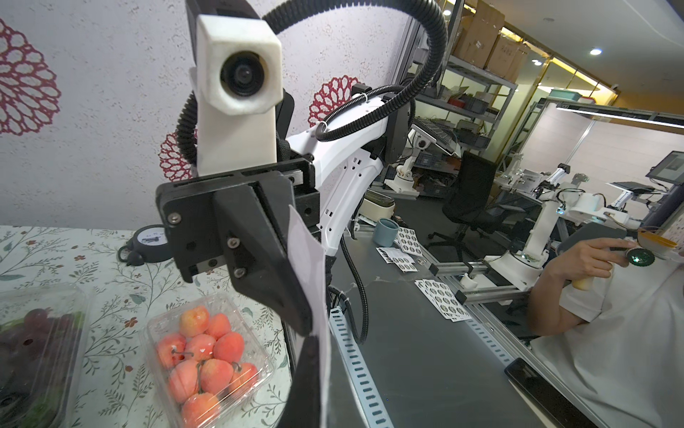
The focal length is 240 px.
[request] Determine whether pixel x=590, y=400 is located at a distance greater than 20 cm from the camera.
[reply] Yes
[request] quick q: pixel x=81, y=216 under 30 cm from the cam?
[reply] No
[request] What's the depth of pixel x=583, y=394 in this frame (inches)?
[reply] It's about 23.4 in away.
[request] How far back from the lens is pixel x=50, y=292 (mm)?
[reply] It's about 388 mm away.
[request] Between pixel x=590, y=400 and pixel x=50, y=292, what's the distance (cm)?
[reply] Close to 115.3 cm.
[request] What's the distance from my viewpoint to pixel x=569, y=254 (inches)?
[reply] The depth is 27.0 in.
